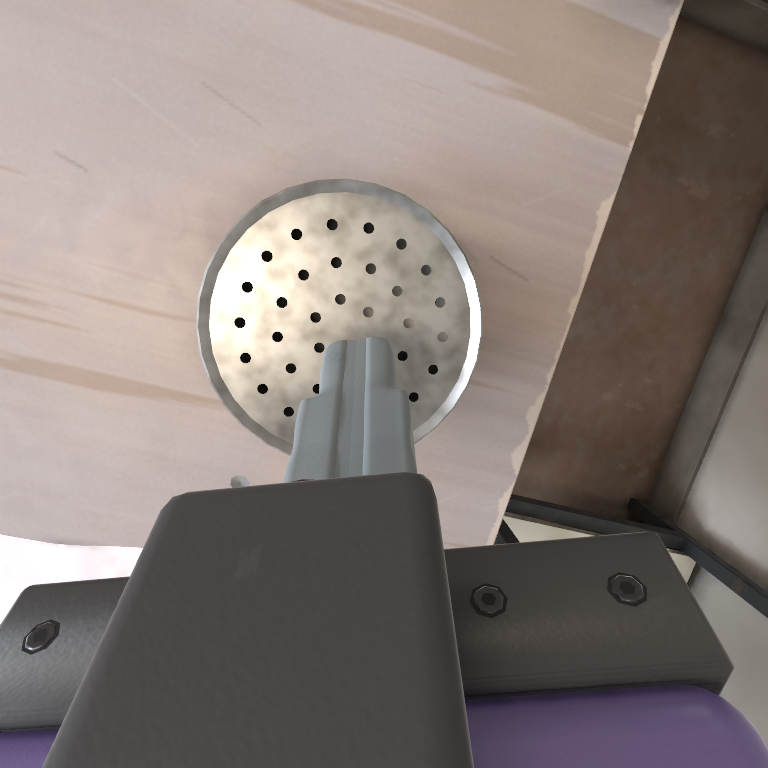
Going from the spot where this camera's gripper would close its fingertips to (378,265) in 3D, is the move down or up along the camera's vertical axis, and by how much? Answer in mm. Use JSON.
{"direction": "up", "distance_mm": 44}

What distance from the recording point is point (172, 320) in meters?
0.320

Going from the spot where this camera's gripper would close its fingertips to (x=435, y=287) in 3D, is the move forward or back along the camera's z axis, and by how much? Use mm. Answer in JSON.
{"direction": "forward", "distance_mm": 39}

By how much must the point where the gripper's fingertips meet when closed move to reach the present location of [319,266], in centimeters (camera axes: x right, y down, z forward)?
(-1.8, -4.3, 3.3)

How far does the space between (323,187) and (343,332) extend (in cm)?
5.4

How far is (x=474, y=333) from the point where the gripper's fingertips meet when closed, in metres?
0.065

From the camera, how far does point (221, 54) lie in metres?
0.291

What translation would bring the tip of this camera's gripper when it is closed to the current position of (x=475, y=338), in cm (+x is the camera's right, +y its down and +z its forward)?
(4.4, -1.6, 4.4)

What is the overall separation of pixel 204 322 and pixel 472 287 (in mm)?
105

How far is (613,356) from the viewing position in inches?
45.83

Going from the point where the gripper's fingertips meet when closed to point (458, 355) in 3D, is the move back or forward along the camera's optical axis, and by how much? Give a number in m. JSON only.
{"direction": "forward", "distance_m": 0.046}

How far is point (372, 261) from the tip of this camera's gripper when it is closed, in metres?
0.057

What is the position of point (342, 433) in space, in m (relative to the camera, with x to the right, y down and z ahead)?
(-0.009, 0.011, 0.113)

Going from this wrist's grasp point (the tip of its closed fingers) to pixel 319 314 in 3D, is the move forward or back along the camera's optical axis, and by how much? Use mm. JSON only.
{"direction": "forward", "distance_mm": 49}

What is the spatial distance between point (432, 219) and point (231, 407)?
0.351ft

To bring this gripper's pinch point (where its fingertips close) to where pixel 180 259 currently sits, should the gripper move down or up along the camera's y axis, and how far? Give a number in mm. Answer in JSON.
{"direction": "up", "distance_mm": 76}

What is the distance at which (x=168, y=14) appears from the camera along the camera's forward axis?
0.931ft

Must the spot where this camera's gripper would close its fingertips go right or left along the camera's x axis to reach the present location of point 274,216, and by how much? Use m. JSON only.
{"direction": "left", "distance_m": 0.034}

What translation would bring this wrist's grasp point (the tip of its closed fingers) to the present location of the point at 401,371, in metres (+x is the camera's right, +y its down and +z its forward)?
(0.014, -0.003, 0.045)

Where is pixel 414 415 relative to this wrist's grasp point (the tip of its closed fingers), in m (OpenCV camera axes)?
(0.019, 0.015, 0.050)
